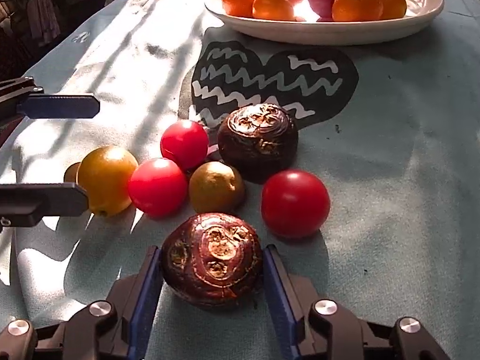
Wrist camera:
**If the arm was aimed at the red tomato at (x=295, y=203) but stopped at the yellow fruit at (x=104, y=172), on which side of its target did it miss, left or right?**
Left

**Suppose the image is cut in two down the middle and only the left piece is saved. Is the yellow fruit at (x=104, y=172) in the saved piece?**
Yes

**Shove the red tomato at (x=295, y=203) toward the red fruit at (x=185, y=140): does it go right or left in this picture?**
Left

